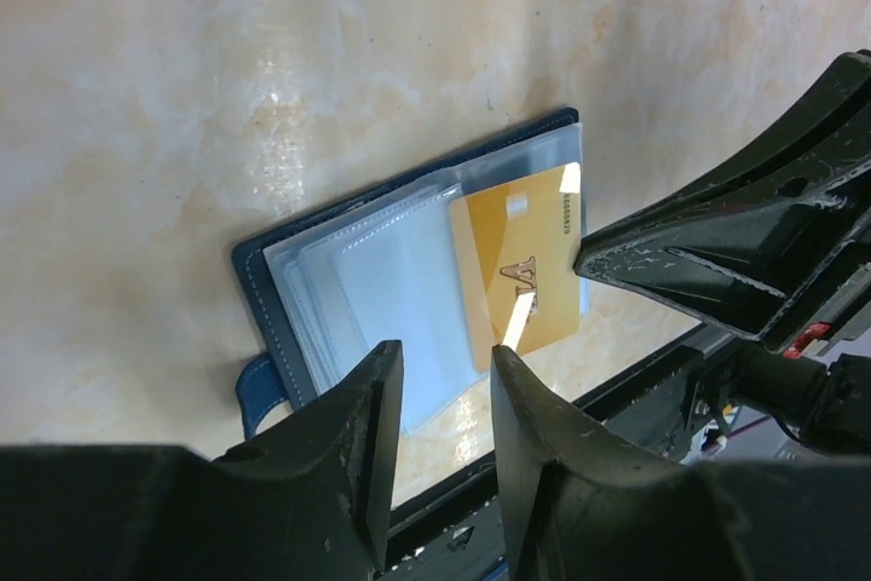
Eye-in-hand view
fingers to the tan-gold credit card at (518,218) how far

Around 80mm, I'd say.

